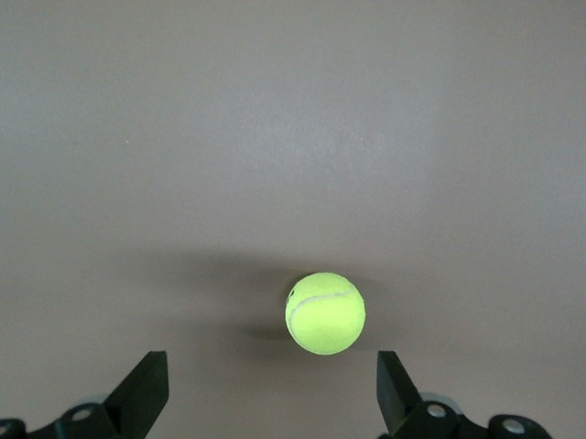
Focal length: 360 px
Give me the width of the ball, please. 6.1 centimetres
